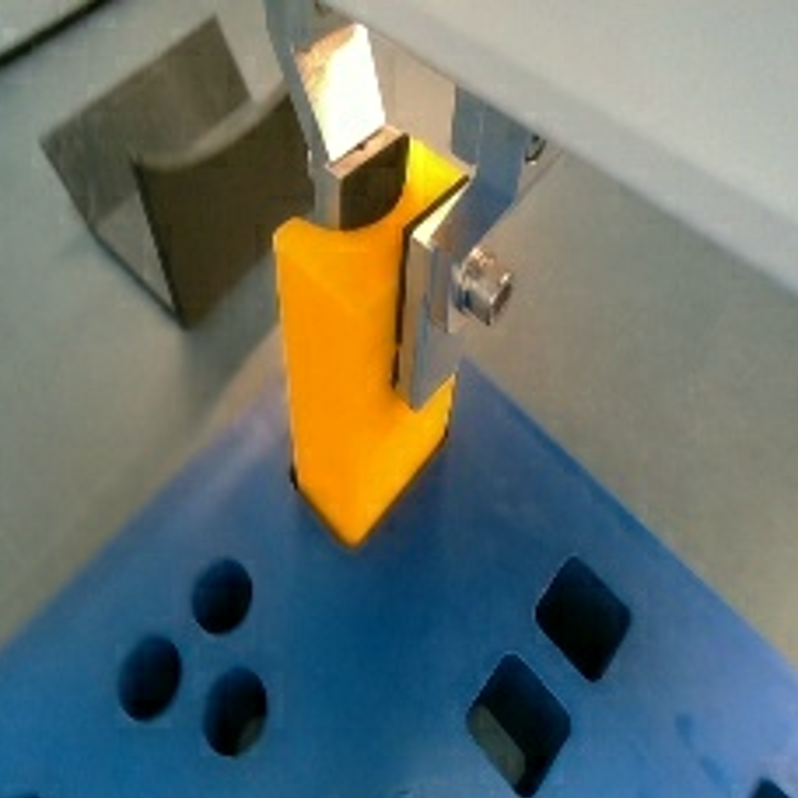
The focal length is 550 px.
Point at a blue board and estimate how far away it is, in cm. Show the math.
Location: (232, 694)
Opposite edges: (26, 631), (750, 631)
Apparent span = 750 - 26 = 724 px
Real span ≈ 21.8 cm
Depth = focal length × real span / apparent span = 550 × 21.8 / 724 = 16.6 cm
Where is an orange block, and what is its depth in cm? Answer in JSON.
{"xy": [355, 442], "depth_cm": 14.5}
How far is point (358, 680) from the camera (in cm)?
15.8
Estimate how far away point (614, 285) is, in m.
0.291
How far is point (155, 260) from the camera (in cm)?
28.9
